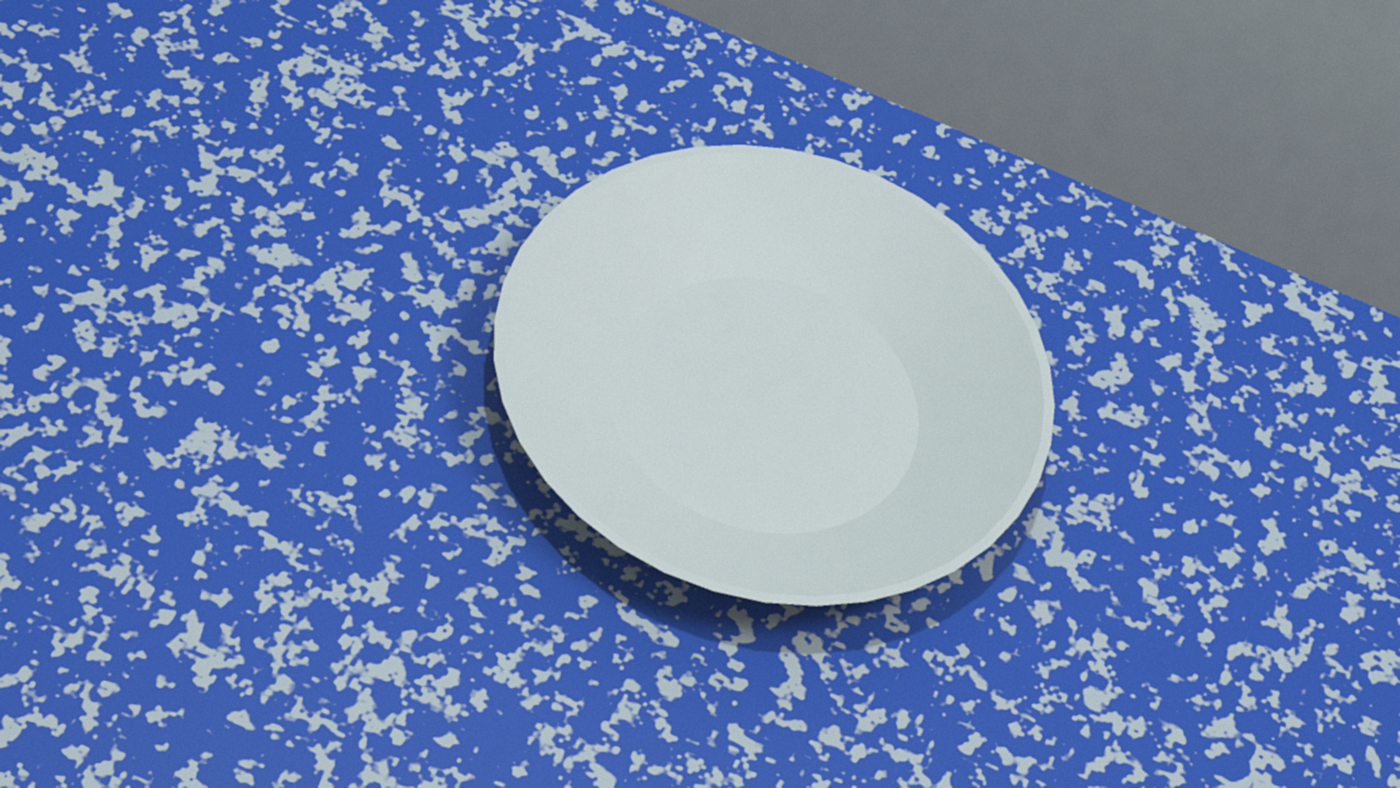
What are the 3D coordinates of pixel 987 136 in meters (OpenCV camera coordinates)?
(0.108, -0.097, 1.186)

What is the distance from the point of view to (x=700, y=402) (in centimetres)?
90.6

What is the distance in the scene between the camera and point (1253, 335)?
963 millimetres

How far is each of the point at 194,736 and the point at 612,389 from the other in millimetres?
163

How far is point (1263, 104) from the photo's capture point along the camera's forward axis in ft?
3.682

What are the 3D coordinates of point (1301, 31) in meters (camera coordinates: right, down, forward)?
(0.208, -0.125, 1.091)

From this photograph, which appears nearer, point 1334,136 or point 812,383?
point 812,383

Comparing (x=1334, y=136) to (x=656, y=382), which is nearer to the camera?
(x=656, y=382)

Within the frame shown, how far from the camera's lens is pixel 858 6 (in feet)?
3.815

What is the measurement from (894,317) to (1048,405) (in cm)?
5.8

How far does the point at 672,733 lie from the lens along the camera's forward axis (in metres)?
0.844

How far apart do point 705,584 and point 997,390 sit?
0.119 m

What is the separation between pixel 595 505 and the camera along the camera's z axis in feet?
2.818

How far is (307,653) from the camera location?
33.02 inches

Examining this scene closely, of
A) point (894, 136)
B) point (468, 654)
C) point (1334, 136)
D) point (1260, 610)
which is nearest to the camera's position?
point (468, 654)

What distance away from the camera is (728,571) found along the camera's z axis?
33.70 inches

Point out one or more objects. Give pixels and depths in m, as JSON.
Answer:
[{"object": "plate", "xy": [773, 375], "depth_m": 0.916}]

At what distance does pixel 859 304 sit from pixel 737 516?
0.088 metres
